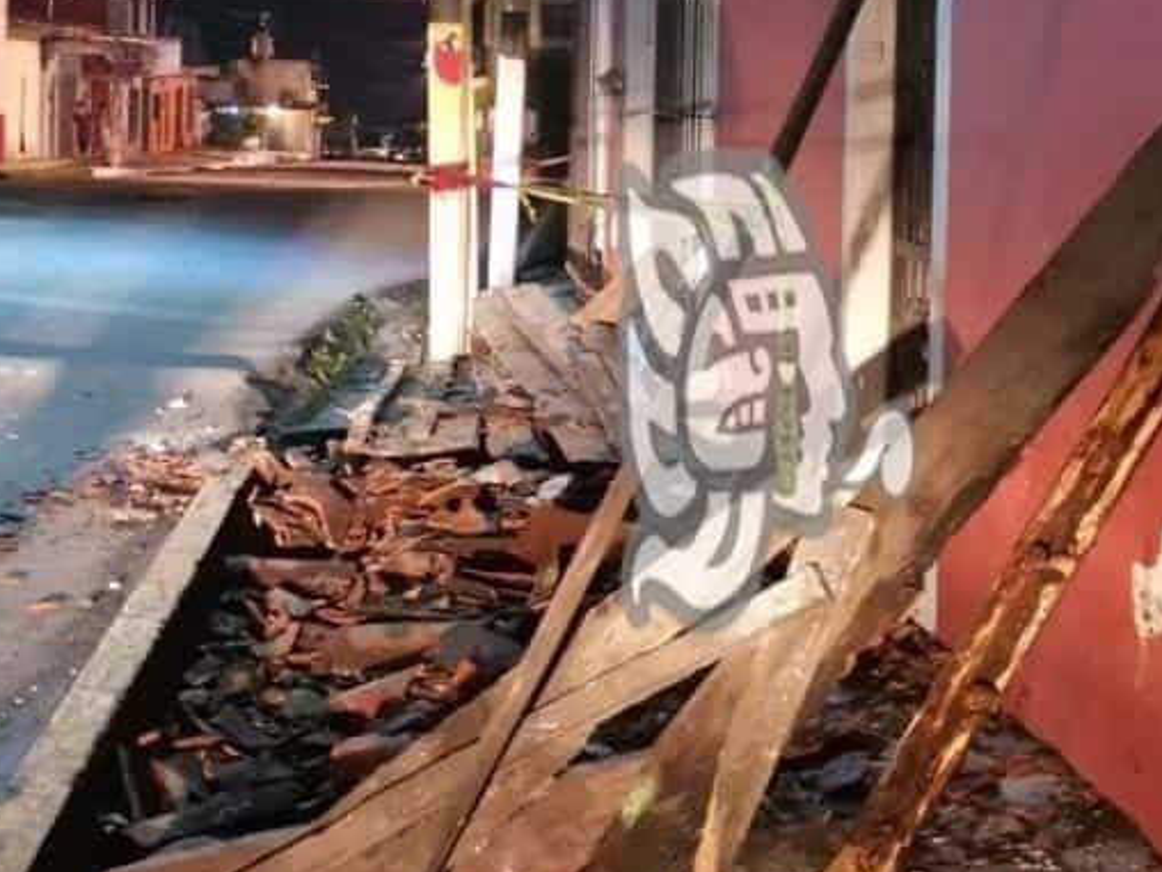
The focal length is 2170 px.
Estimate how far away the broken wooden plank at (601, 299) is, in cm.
1216.4
